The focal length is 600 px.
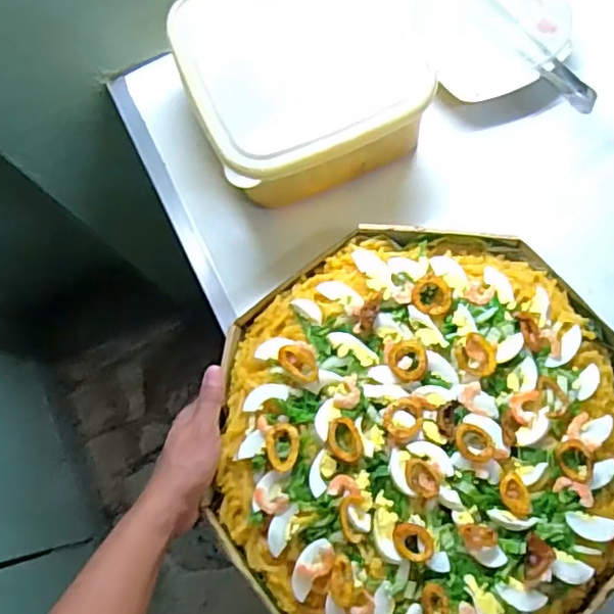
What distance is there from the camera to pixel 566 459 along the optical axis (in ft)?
1.568

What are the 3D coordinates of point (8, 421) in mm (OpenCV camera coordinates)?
(-552, 210, 1174)

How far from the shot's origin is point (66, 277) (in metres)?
1.259

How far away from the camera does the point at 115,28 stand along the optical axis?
0.611 m

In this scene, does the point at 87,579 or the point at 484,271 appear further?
the point at 484,271

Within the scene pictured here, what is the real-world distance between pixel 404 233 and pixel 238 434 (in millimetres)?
231

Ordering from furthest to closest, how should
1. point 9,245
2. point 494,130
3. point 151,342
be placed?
point 151,342 > point 9,245 > point 494,130

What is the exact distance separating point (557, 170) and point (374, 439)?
332 mm

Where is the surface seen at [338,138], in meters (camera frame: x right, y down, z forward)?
(0.028, -0.148, 0.516)

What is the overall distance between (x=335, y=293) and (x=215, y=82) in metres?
0.221

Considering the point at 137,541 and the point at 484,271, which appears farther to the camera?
the point at 484,271

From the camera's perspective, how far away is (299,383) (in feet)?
1.663

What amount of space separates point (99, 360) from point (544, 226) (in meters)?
1.022

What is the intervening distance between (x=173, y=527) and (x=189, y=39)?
41.9cm

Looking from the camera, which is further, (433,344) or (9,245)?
(9,245)

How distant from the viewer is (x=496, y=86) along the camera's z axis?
1.920 feet

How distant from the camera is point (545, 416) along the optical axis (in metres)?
0.481

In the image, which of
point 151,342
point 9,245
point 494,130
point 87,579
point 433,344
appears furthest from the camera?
point 151,342

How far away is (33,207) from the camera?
45.50 inches

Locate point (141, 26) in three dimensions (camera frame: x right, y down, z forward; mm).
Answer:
(-170, -291, 615)

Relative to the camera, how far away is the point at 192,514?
48.7 cm

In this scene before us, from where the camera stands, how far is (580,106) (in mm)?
567

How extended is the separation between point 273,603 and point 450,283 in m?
0.298
